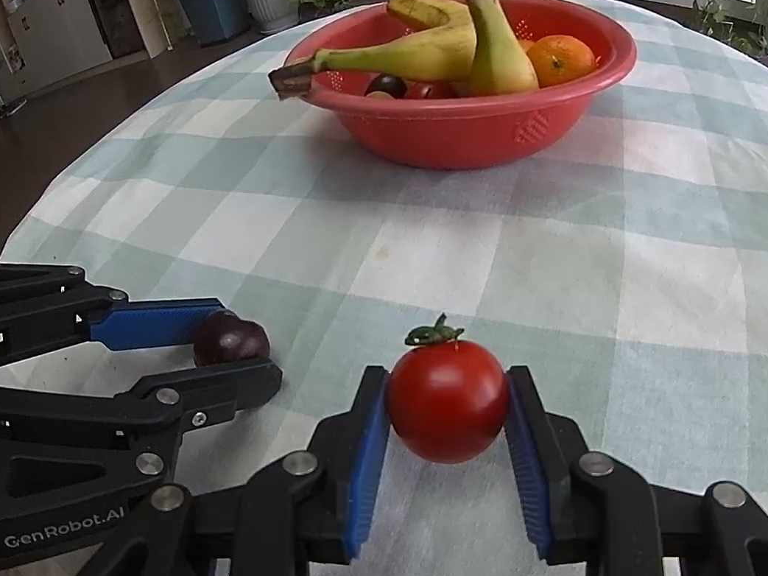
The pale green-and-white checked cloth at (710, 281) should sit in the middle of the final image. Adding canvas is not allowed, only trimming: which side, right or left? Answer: left
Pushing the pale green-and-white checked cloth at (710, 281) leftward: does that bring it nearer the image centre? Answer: yes
